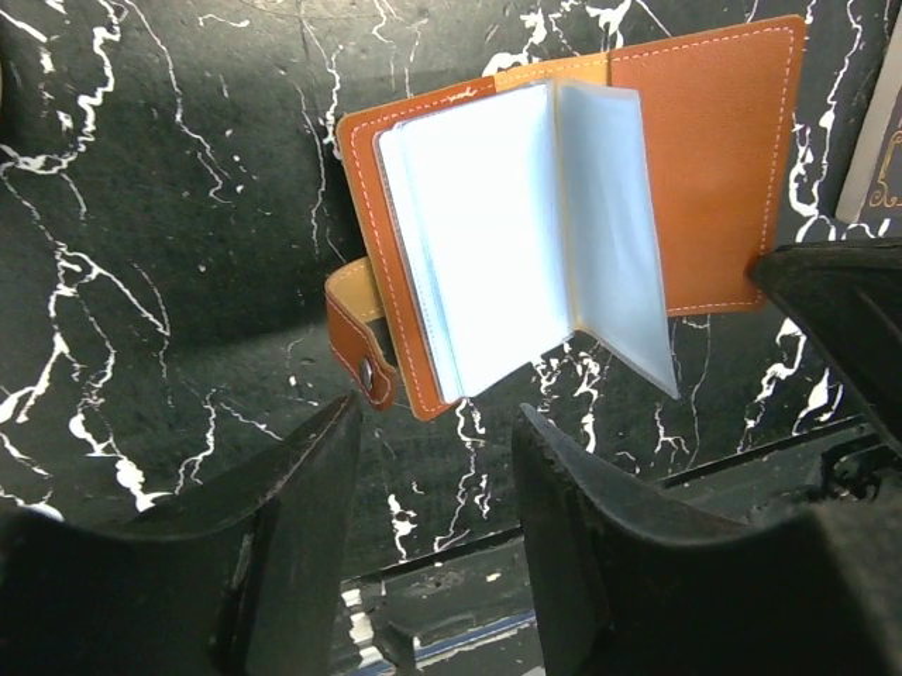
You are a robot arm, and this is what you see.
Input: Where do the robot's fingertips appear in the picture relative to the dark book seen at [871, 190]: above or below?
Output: Below
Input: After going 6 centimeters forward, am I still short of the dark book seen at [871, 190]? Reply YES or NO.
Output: YES
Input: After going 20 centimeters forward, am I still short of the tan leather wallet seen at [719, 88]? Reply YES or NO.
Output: NO
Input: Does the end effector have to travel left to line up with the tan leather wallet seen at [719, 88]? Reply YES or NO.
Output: NO
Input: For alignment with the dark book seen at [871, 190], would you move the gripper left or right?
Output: Right
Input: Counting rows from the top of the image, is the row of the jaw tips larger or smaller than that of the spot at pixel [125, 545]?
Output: Smaller
